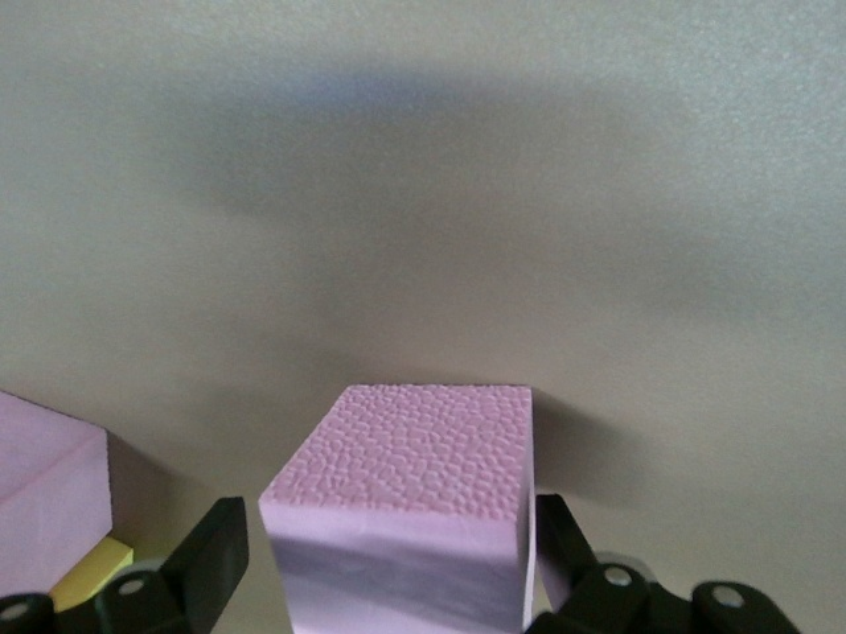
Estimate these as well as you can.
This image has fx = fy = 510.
Query: Left or right of the claw is the yellow block seen at 110,555?
Result: Left.
Query: In this wrist-cam shot, should you move up or down to point straight at the yellow block seen at 110,555?
Result: Down.
Query: 4 cm forward along the gripper axis — would that still leave it short of the yellow block seen at 110,555?
Result: Yes.
Query: Tell me how far the end effector's fingertips are from the pink block seen at 398,515.
Result: Around 5.6 cm.
